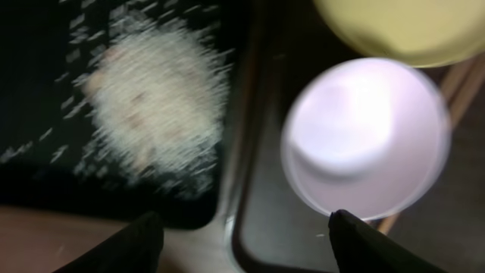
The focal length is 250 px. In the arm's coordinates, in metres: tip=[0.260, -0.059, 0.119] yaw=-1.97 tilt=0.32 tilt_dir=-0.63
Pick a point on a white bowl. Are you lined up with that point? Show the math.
White bowl: at (366, 137)
Going straight down, the gripper lands at: (232, 154)
Offset right in the image ≈ 0.120 m
Offset up in the image ≈ 0.016 m
Image right, in the arm's axes = (cos(yaw), sin(yaw)) = (cos(-1.97), sin(-1.97)) = (-0.389, -0.921)
Image up, in the arm's axes = (-sin(yaw), cos(yaw)) = (0.921, -0.389)
Move = offset right × image right + offset up × image up = 0.120 × (-0.389, -0.921) + 0.016 × (0.921, -0.389) = (-0.032, -0.117) m
New position = tip + move = (0.260, -0.059) + (-0.032, -0.117) = (0.228, -0.176) m
Length of the move = √((-0.032)² + (-0.117)²) = 0.121 m
Lined up (within 0.02 m)? 0.121 ≥ 0.02, so no
